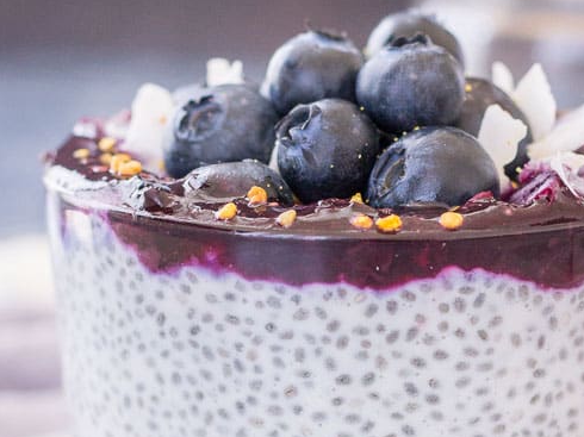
At what distance from the camera does the fresh blueberry at pixel (432, 170) appear in inches? Round it. Reply in plain English.
Answer:
About 10 inches from the camera.
So how far away from us is the blueberry cluster in this picture in inches? Round it. Reply in plain English.
Answer:
Its depth is about 11 inches.
The fresh blueberry at pixel (432, 170) and the spot at pixel (478, 372): distance in inches? Round it. Reply in plain English.
Answer:
1 inch or so.
Could you tell me how far apart the blueberry cluster at pixel (343, 124) and the spot at pixel (247, 276) really are in inches? Round it. Reply in plain English.
Answer:
I'd say 1 inch.
In this picture, how far from the camera is the blueberry sauce layer at pixel (387, 241) in inches? Round it. Reply in plain English.
Answer:
That's 10 inches.
What distance is the spot at pixel (103, 424) from the camera at in inches? Round it. Reply in plain English.
Answer:
About 11 inches from the camera.
